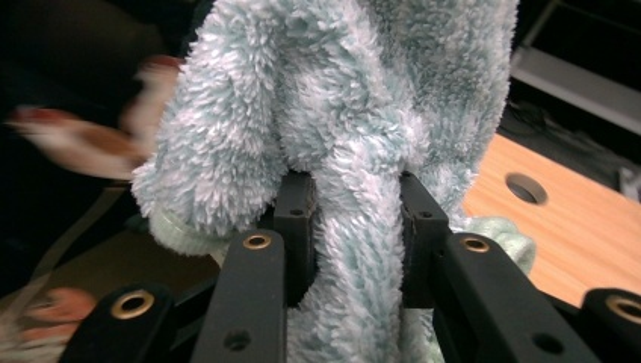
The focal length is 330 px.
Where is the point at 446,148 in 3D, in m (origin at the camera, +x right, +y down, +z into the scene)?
(0.041, -0.010, 0.105)

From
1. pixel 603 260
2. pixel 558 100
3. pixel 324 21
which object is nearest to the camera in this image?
pixel 324 21

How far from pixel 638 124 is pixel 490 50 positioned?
181.7 cm

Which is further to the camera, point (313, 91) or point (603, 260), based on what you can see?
point (603, 260)

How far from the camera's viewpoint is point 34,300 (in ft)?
0.411

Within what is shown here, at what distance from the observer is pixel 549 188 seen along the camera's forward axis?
0.385 metres

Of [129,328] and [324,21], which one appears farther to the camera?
[324,21]

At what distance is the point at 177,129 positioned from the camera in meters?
0.080

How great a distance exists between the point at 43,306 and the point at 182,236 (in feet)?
0.297

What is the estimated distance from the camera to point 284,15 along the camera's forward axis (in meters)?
0.076

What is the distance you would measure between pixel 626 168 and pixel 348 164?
6.936 feet

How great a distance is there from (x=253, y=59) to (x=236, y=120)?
0.015m

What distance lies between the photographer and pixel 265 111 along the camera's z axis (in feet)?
0.278

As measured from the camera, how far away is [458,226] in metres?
0.118

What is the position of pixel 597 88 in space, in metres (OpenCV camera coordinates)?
(1.184, -0.395, 1.388)

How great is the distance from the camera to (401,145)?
91mm

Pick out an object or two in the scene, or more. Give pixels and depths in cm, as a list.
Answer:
- cloth (356, 227): 8.3 cm

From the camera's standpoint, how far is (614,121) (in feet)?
4.607
